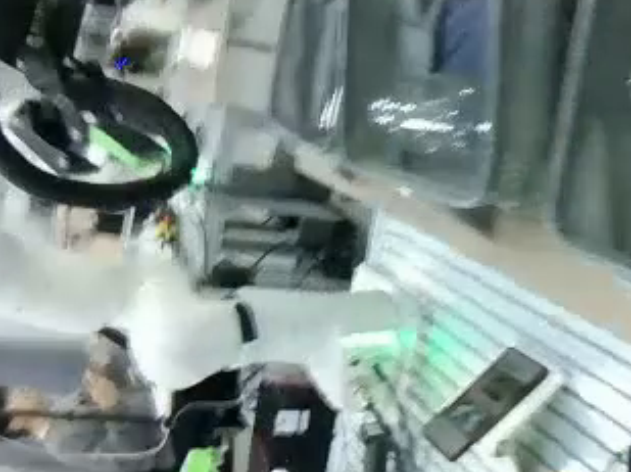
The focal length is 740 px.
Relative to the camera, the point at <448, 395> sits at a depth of 961mm.
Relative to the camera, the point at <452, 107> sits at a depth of 728mm.
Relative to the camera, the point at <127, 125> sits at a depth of 361mm.
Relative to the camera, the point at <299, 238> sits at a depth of 2886mm.
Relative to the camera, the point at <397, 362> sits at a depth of 1078mm.
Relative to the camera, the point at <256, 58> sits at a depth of 3599mm.
